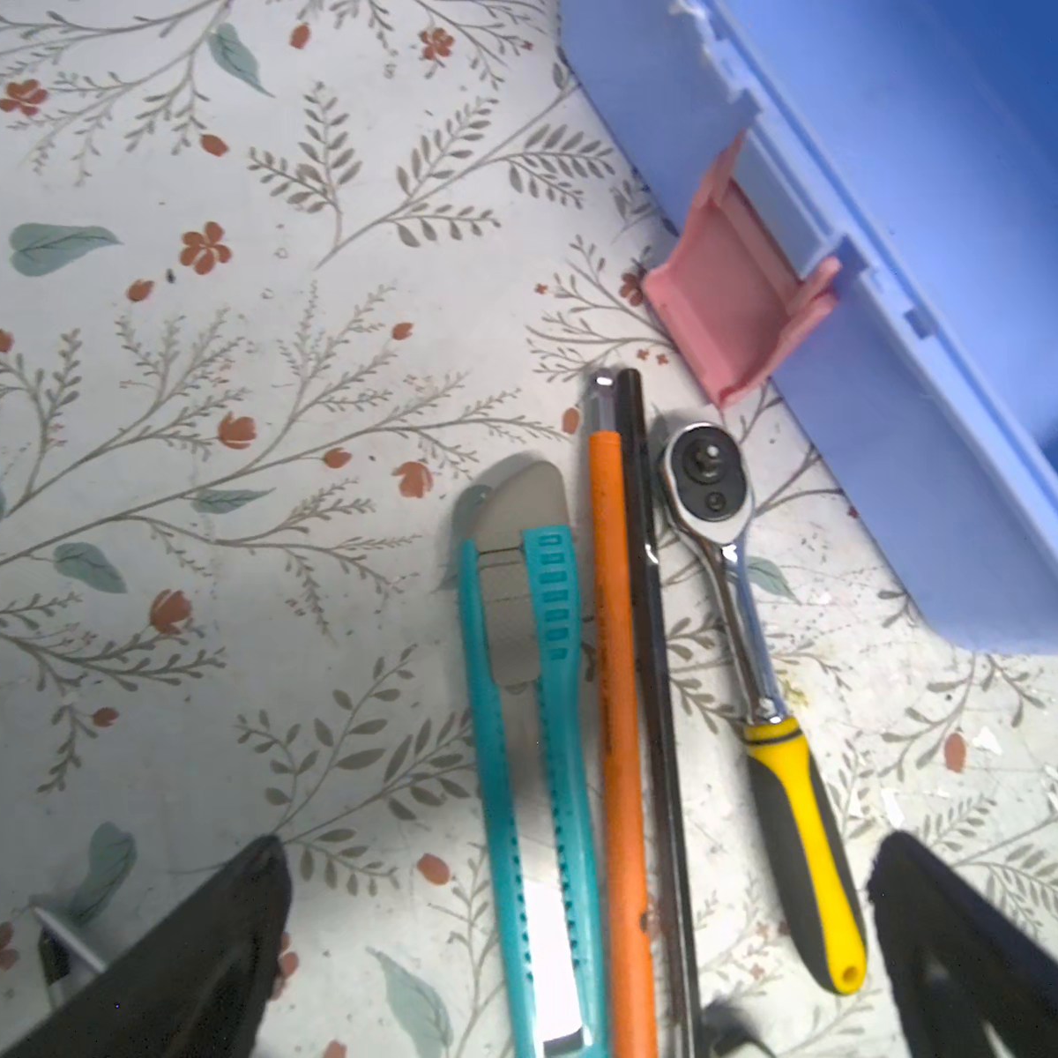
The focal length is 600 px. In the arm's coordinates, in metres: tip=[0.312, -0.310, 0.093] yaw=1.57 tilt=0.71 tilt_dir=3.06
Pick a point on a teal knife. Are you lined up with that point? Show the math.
Teal knife: at (525, 733)
Going straight down, the gripper lands at: (557, 796)
Gap right in the picture ≈ -0.009 m
Gap up in the picture ≈ 0.015 m
Picture right, in the arm's axes = (cos(yaw), sin(yaw)) = (cos(1.57), sin(1.57)) = (0.001, 1.000)
Picture up, in the arm's axes = (-sin(yaw), cos(yaw)) = (-1.000, 0.001)
Move = gap right · picture right + gap up · picture up = -0.009 · (0.001, 1.000) + 0.015 · (-1.000, 0.001) = (-0.015, -0.009) m
Goal = tip + move = (0.312, -0.310) + (-0.015, -0.009) = (0.297, -0.319) m
Distance to move = √((-0.015)² + (-0.009)²) = 0.017 m
Lined up (within 0.02 m)? 0.017 < 0.02, so yes
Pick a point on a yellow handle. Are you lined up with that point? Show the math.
Yellow handle: at (800, 852)
Going straight down, the gripper lands at: (557, 796)
Gap right in the picture ≈ 0.065 m
Gap up in the picture ≈ -0.014 m
Picture right, in the arm's axes = (cos(yaw), sin(yaw)) = (cos(1.57), sin(1.57)) = (0.001, 1.000)
Picture up, in the arm's axes = (-sin(yaw), cos(yaw)) = (-1.000, 0.001)
Move = gap right · picture right + gap up · picture up = 0.065 · (0.001, 1.000) + (-0.014) · (-1.000, 0.001) = (0.014, 0.065) m
Goal = tip + move = (0.312, -0.310) + (0.014, 0.065) = (0.326, -0.245) m
Distance to move = √(0.014² + 0.065²) = 0.066 m
Lined up (within 0.02 m)? 0.066 ≥ 0.02, so no
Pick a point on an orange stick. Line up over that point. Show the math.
Orange stick: at (617, 733)
Going straight down, the gripper lands at: (557, 796)
Gap right in the picture ≈ 0.016 m
Gap up in the picture ≈ 0.015 m
Picture right, in the arm's axes = (cos(yaw), sin(yaw)) = (cos(1.57), sin(1.57)) = (0.001, 1.000)
Picture up, in the arm's axes = (-sin(yaw), cos(yaw)) = (-1.000, 0.001)
Move = gap right · picture right + gap up · picture up = 0.016 · (0.001, 1.000) + 0.015 · (-1.000, 0.001) = (-0.015, 0.016) m
Goal = tip + move = (0.312, -0.310) + (-0.015, 0.016) = (0.297, -0.294) m
Distance to move = √((-0.015)² + 0.016²) = 0.022 m
Lined up before moving (within 0.02 m)? 0.022 ≥ 0.02, so no
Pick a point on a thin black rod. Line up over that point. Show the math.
Thin black rod: at (652, 642)
Going straight down, the gripper lands at: (557, 796)
Gap right in the picture ≈ 0.028 m
Gap up in the picture ≈ 0.038 m
Picture right, in the arm's axes = (cos(yaw), sin(yaw)) = (cos(1.57), sin(1.57)) = (0.001, 1.000)
Picture up, in the arm's axes = (-sin(yaw), cos(yaw)) = (-1.000, 0.001)
Move = gap right · picture right + gap up · picture up = 0.028 · (0.001, 1.000) + 0.038 · (-1.000, 0.001) = (-0.038, 0.028) m
Goal = tip + move = (0.312, -0.310) + (-0.038, 0.028) = (0.274, -0.282) m
Distance to move = √((-0.038)² + 0.028²) = 0.047 m
Lined up before moving (within 0.02 m)? 0.047 ≥ 0.02, so no
